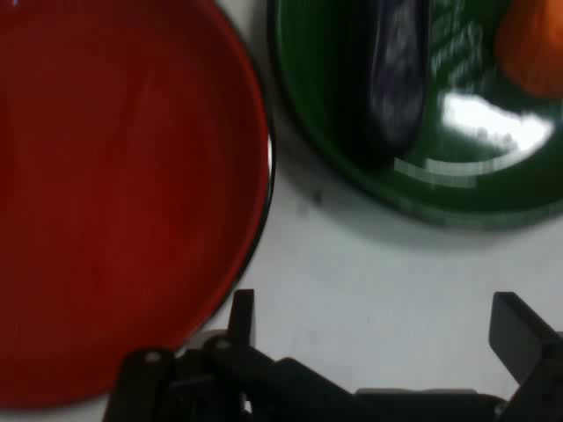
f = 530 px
Find the real distance, not the image one, between the orange fruit located at (x=532, y=45) and the surface at (x=506, y=175). I need it in centimetres. Just the number. Answer: 6.9
How far is the green plate located at (x=440, y=188) away from the red plate located at (x=124, y=194)? I need it in centimetres. Just the number. Answer: 17.5
From the camera, how far is the orange fruit located at (x=532, y=45)? I need it in centimetres. Just the number. Answer: 27.8
I need to know which is nearer the camera, the eggplant located at (x=396, y=79) or the surface at (x=478, y=20). Answer: eggplant located at (x=396, y=79)
the surface at (x=119, y=67) further than 10cm from cam
Answer yes or no. Answer: Yes.
Estimate the camera's range to the green plate located at (x=440, y=188). I need it in centimetres. Just the number. Answer: 29.3
Estimate the camera's range to the surface at (x=361, y=245). I need it in centimetres. Just the number. Answer: 29.9
